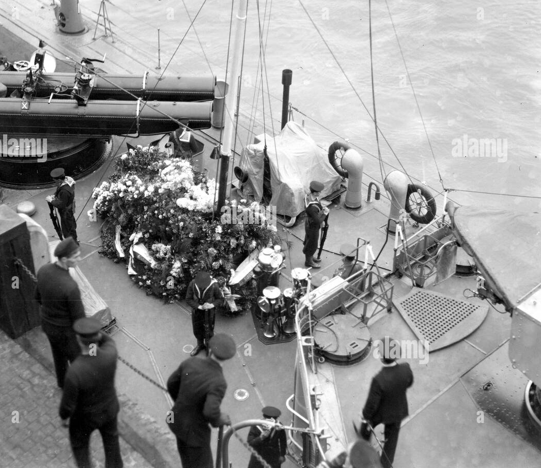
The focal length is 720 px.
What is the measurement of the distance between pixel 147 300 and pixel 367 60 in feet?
40.7

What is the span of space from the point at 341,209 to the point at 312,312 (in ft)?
13.6

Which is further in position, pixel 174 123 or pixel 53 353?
pixel 174 123

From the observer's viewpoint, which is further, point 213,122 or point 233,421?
point 213,122

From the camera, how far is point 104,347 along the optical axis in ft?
20.9

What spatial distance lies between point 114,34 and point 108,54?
1.74 metres

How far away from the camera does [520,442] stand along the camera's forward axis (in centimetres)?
868

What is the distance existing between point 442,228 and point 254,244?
301 centimetres

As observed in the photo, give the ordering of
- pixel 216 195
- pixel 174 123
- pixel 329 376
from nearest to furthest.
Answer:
pixel 329 376 < pixel 216 195 < pixel 174 123

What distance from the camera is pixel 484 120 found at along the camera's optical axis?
732 inches

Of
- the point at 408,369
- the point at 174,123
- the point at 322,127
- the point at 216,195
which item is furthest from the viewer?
the point at 322,127

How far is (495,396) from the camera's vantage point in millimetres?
9288

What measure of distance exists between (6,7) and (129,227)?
41.2ft

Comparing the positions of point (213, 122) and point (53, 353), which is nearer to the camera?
point (53, 353)

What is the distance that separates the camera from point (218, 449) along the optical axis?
22.5ft

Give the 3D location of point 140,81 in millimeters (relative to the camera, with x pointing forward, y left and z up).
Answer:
(14420, 2631, 3069)

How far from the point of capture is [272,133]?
1593 cm

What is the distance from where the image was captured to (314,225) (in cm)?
1129

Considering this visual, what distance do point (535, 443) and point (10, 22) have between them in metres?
17.8

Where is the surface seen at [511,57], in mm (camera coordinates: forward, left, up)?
(21380, -7107, 5207)

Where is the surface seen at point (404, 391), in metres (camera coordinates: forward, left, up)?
(7.28, -1.36, -1.59)

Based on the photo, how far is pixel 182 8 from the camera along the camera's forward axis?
23.5 m

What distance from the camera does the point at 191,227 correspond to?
36.9 ft
